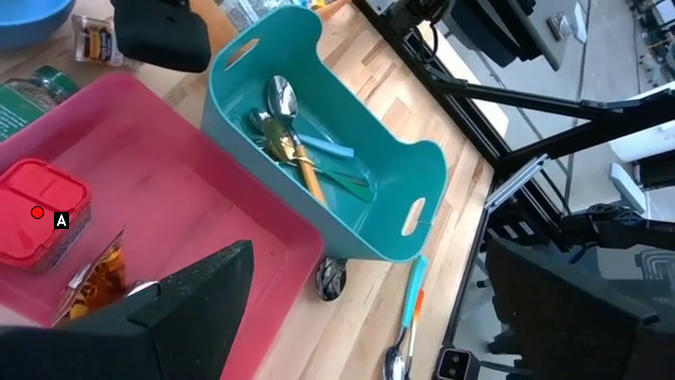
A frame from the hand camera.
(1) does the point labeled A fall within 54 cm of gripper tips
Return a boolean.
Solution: true
